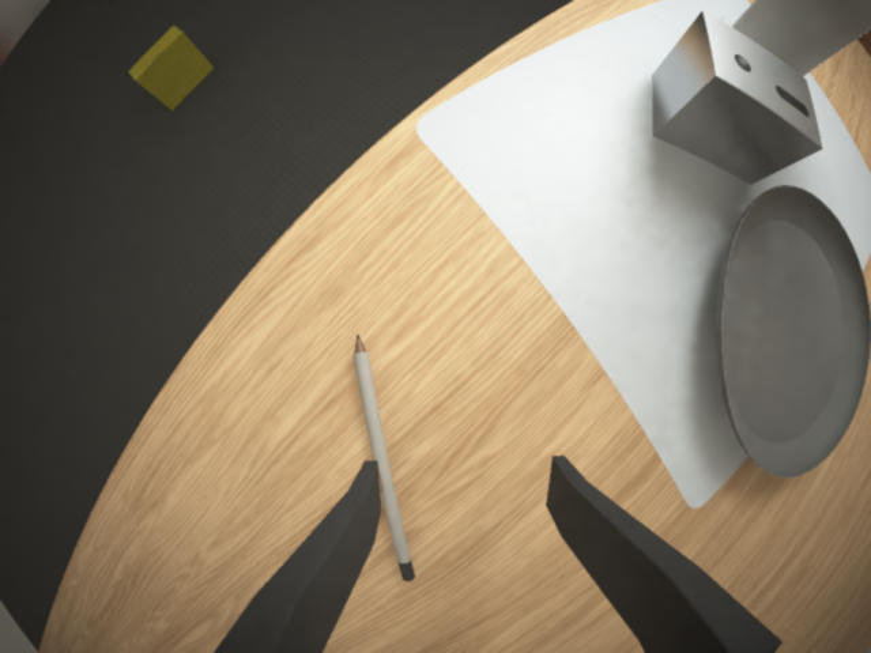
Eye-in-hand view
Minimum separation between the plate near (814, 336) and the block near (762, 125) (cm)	0.8
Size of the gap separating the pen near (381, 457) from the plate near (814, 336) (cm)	18.3
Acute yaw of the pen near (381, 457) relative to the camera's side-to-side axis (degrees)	80
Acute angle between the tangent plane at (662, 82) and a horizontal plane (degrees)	90
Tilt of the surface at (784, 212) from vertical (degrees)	57
